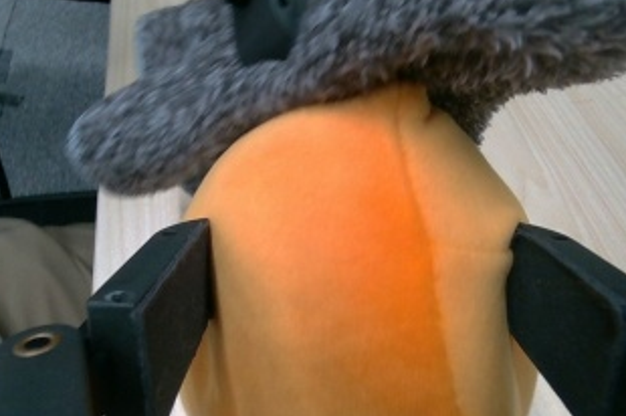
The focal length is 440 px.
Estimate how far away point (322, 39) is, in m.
0.099
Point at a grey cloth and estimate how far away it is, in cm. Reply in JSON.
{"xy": [493, 37], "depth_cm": 8.9}
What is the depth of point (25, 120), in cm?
113.2
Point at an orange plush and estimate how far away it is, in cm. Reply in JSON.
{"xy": [362, 360], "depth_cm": 8.0}
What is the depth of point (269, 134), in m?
0.090
